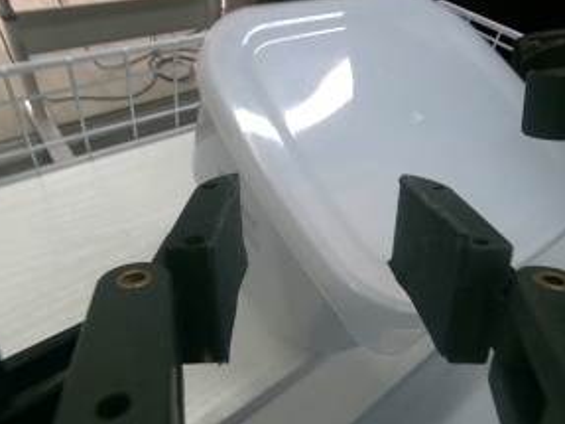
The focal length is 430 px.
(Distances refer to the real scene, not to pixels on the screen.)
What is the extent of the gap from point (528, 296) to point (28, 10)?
1.702m

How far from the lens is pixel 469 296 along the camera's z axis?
0.081m

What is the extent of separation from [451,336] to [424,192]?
3.4cm

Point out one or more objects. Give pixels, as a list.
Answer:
- container [386, 141]

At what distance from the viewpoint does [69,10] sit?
4.747ft

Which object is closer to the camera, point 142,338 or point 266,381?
point 142,338

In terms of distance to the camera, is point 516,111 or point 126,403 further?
point 516,111

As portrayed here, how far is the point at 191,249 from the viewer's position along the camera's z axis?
82 mm

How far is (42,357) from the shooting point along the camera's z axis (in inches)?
2.80

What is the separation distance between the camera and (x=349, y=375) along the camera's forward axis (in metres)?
0.346

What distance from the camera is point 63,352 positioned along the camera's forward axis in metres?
0.074

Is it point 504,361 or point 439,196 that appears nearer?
point 504,361

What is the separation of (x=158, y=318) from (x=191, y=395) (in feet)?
0.942

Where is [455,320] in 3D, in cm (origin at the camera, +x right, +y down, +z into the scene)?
(3.5, 2.2, 8.4)

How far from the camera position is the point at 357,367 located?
353mm

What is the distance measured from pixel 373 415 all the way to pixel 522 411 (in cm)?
30.4

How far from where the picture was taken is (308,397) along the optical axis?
13.02 inches

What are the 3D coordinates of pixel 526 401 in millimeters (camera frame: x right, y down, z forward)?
(41, 31, 69)
